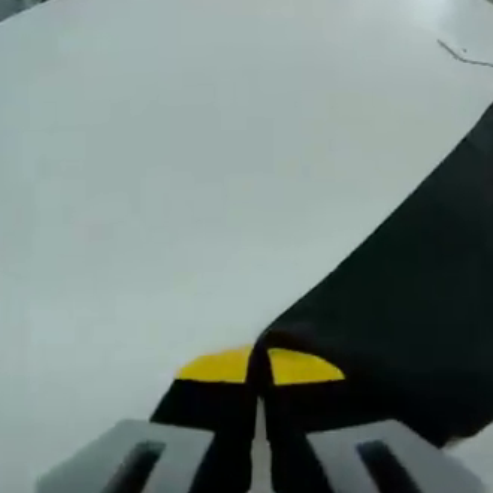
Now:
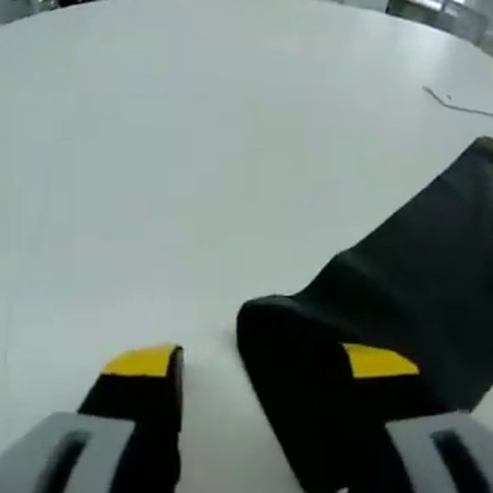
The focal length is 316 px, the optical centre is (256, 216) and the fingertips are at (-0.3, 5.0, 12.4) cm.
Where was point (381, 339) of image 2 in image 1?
[415, 326]
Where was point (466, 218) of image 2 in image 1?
out of view
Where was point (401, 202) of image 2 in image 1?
[428, 170]
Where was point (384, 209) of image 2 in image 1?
[413, 179]
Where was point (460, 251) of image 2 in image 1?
out of view
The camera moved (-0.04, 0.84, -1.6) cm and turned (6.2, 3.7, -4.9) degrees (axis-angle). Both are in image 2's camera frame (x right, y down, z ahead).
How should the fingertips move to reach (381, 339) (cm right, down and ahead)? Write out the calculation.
In image 1: (415, 326)
Lens distortion: large, but it has little effect on this depth
With the camera's turn undone = (415, 326) rotated by (-6.2, -3.7, 4.9) degrees = (385, 375)
Disparity in y = 375 - 339 = 36 px
Pixels from centre = 375 - 216 = 159 px
Depth = (focal length · move down - pixels from centre · move ahead) / disparity = (316 · 0.84 - 159 · (-1.6)) / 36 = (265.44 - (-254.4)) / 36 = 519.84 / 36 = 14.4 cm
Right of the camera ≈ 6.4 cm
Down from the camera ≈ 6.3 cm
Offset = (right, down, depth) - fingertips = (6.4, 6.3, 14.4) - (-0.3, 5.0, 12.4) = (6.7, 1.3, 2.0) cm
Between the fingers? no
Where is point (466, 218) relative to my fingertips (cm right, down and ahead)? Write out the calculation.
In image 1: out of view, so can't triangulate
Depth by eye ≈ 21.0 cm
Right of the camera ≈ 16.7 cm
Down from the camera ≈ 0.2 cm
Offset = (right, down, depth) - fingertips = (16.7, 0.2, 21.0) - (-0.3, 5.0, 12.4) = (17.0, -4.8, 8.6) cm
Between the fingers? no
